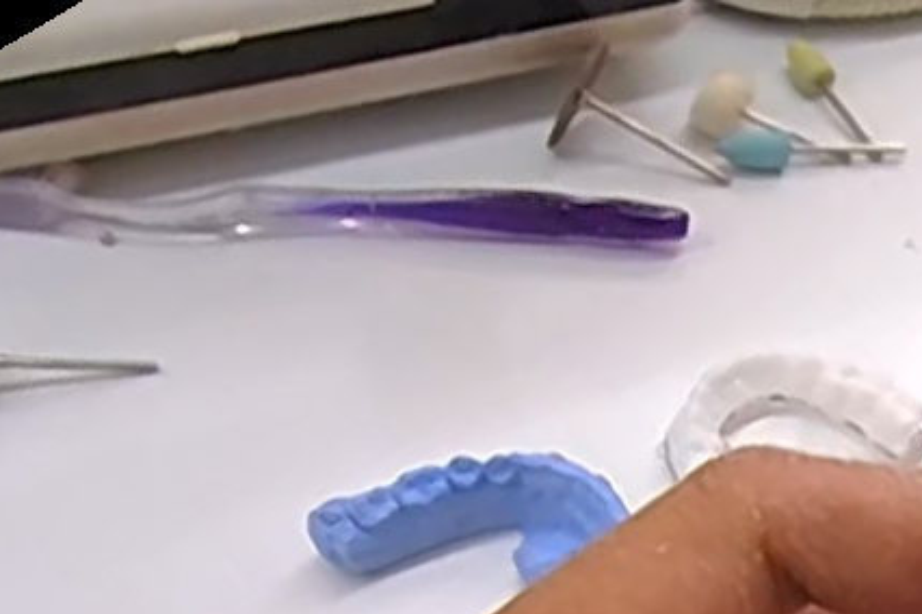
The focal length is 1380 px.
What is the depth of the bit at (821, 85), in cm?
38.1
